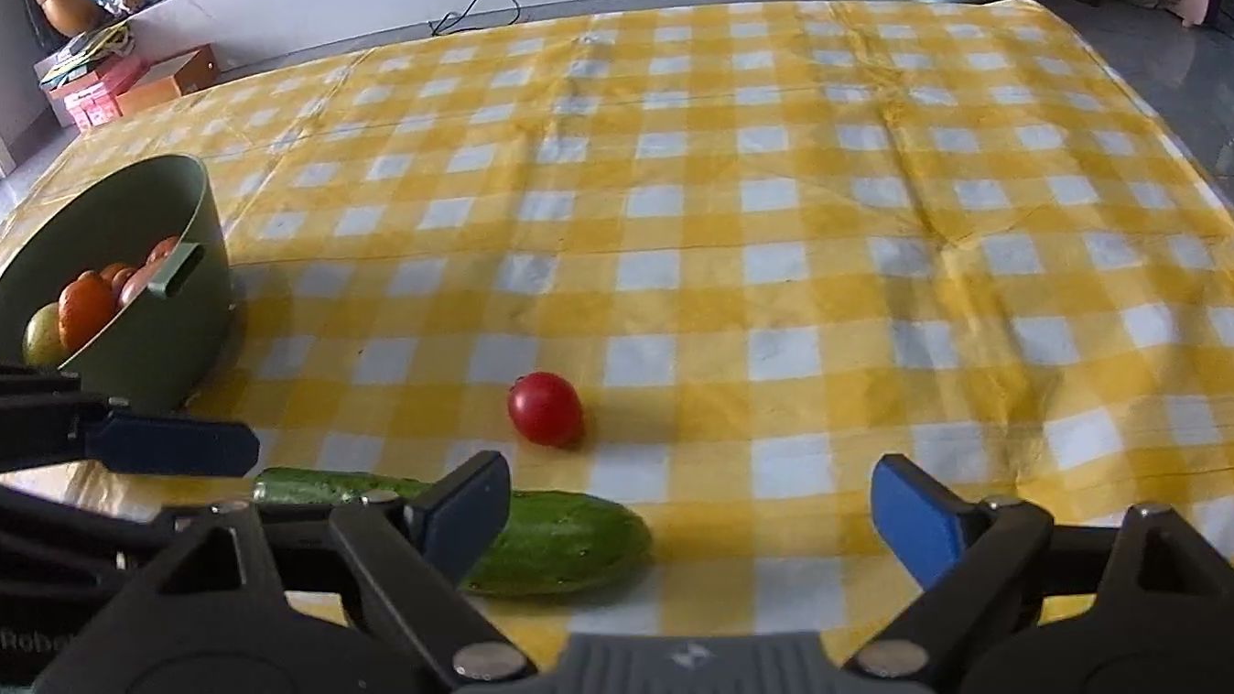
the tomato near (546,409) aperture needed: 1.2 inches
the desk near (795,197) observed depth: 14.4 inches
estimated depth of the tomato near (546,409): 10.2 inches
